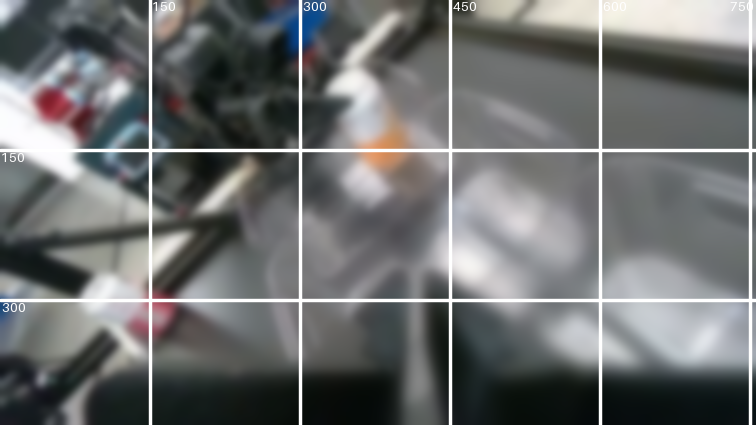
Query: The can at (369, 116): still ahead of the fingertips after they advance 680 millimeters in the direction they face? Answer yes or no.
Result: No
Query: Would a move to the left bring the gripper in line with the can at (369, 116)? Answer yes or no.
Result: Yes
